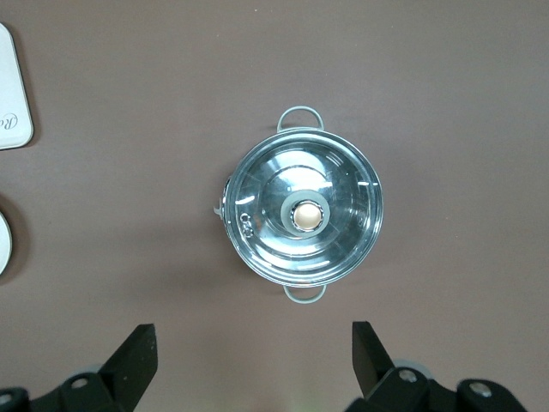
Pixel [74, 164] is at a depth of sixty-two centimetres.
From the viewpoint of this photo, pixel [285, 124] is sixty-two centimetres away.
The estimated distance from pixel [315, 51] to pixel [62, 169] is fifty-two centimetres.
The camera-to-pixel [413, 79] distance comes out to sixty-one centimetres.
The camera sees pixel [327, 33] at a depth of fifty-nine centimetres.
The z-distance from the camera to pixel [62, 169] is sixty-two centimetres.
